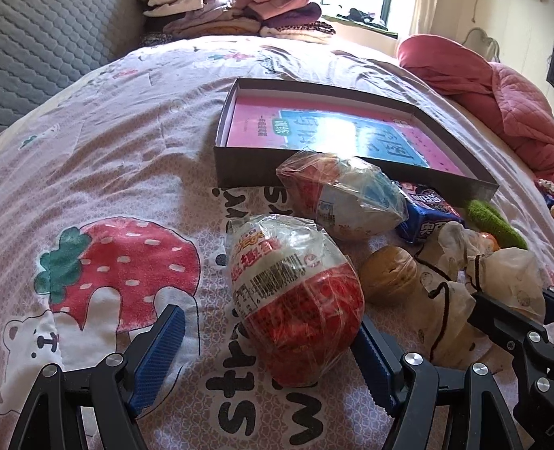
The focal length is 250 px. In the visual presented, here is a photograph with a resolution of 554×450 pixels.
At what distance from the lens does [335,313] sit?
84 millimetres

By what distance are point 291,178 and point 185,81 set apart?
14.61 inches

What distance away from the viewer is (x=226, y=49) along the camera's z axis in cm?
59.5

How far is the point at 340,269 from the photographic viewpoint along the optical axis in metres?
0.095

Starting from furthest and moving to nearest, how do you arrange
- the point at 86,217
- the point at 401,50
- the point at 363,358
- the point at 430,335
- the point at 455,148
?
the point at 401,50 > the point at 455,148 > the point at 86,217 > the point at 430,335 > the point at 363,358

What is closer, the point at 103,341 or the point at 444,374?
the point at 444,374

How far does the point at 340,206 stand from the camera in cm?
13.0

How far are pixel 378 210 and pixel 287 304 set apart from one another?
72 mm

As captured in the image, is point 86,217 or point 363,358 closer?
point 363,358

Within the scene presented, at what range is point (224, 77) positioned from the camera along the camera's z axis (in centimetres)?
39.1

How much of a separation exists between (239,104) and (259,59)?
31.6 centimetres

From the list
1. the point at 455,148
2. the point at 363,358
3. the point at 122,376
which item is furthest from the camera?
the point at 455,148

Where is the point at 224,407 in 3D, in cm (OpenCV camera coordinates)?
(-2.2, 8.0, 8.7)

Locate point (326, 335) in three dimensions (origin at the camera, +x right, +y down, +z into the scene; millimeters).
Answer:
(18, 39, 82)

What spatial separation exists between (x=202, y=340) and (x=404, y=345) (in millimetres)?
109

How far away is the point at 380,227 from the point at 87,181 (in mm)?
240

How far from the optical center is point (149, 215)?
16.0 centimetres

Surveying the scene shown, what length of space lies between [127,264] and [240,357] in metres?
0.083

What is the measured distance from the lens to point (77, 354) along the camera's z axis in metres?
0.089

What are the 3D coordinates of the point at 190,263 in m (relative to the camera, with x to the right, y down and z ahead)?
(-0.049, 0.021, 0.133)

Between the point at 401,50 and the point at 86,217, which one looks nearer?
the point at 86,217

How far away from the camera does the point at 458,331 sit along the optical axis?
0.291ft

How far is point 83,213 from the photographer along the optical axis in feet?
0.501
